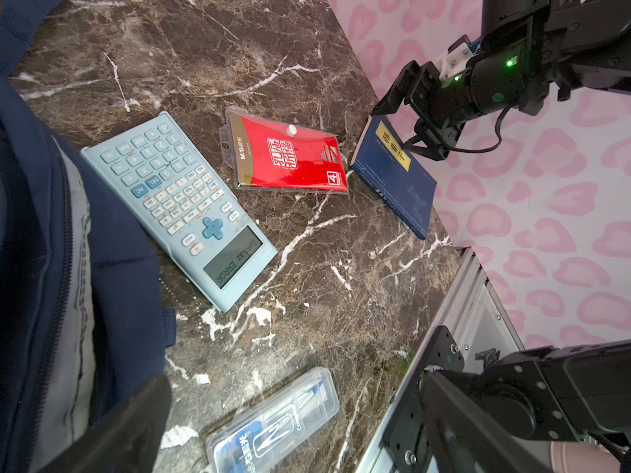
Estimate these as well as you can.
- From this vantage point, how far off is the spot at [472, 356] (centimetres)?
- That's 47.1 cm.
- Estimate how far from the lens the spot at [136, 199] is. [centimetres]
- Looks like 19.8 cm.
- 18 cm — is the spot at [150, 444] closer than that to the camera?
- Yes
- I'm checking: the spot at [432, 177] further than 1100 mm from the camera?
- No
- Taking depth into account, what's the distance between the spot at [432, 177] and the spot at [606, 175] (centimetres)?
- About 23.1 cm apart.
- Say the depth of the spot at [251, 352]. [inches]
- 9.5 in, roughly.
